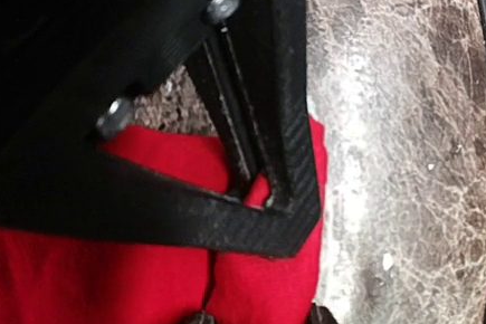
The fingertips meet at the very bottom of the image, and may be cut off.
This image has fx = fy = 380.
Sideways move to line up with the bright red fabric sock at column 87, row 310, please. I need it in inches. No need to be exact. 2 left
